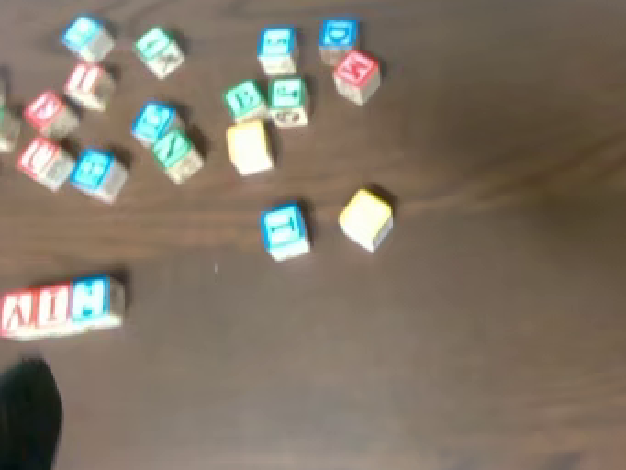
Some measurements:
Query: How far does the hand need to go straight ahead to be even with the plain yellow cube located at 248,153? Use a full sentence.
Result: Looking down the gripper's axis, the fingertips are behind the plain yellow cube located at 248,153 by 38.3 cm.
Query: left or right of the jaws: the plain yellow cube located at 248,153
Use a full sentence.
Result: In the photo, the plain yellow cube located at 248,153 is found to the left of the gripper.
